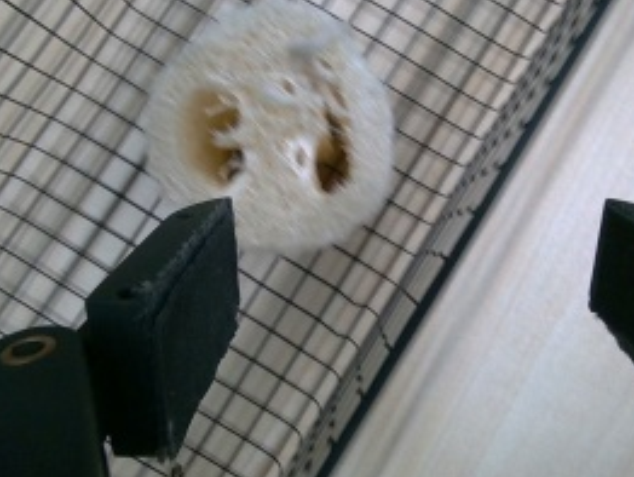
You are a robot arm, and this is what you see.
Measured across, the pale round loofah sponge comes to 0.058 m.
